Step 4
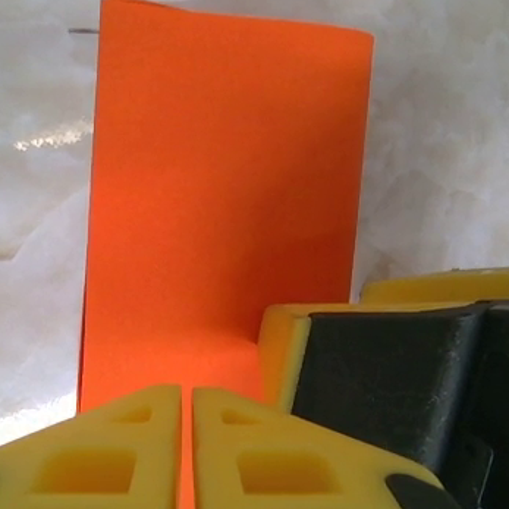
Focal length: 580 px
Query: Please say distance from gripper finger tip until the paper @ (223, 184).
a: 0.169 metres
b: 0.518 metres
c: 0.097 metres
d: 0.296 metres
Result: c
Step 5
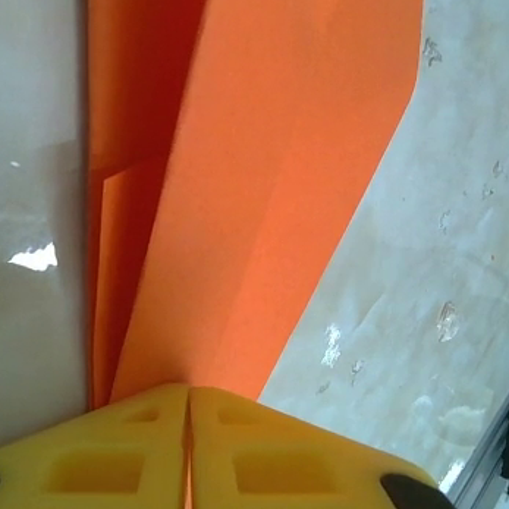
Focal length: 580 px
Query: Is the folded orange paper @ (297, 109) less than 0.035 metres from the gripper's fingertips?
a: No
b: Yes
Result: a
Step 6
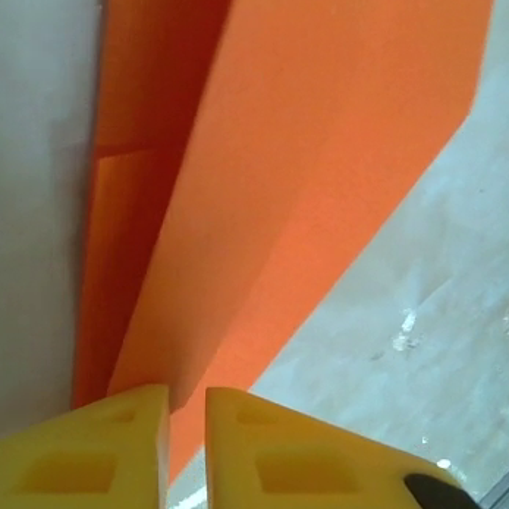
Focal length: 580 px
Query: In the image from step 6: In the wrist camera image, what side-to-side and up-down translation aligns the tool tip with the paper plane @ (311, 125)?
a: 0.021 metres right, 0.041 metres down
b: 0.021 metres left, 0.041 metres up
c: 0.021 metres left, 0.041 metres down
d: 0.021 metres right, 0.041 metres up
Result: d
